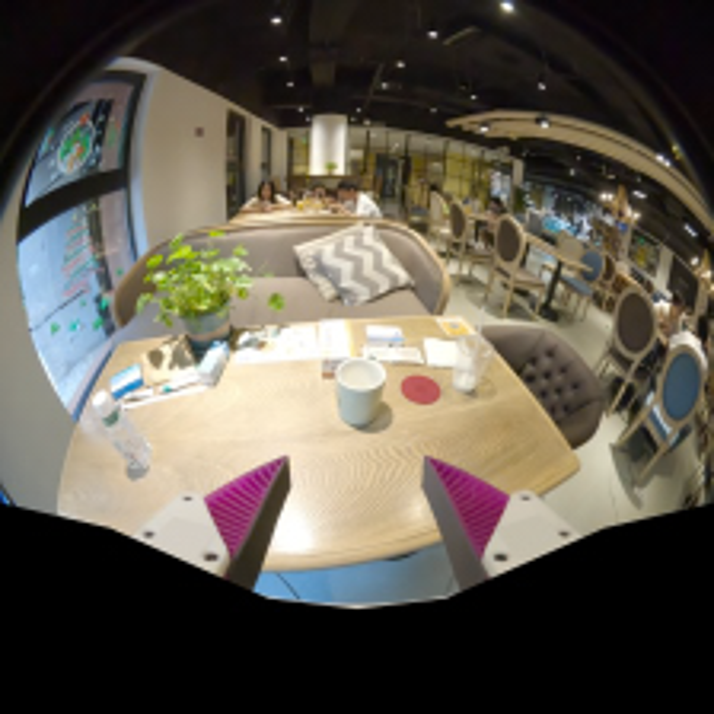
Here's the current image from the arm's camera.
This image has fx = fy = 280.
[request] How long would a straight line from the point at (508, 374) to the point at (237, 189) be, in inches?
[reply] Roughly 183.0 inches.
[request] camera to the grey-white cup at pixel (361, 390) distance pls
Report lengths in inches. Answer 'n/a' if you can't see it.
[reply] Roughly 17.5 inches.
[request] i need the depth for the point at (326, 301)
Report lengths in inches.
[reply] Roughly 53.7 inches.
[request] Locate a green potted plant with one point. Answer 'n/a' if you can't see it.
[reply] (199, 288)
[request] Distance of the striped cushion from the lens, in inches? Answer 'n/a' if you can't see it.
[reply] Roughly 53.5 inches.
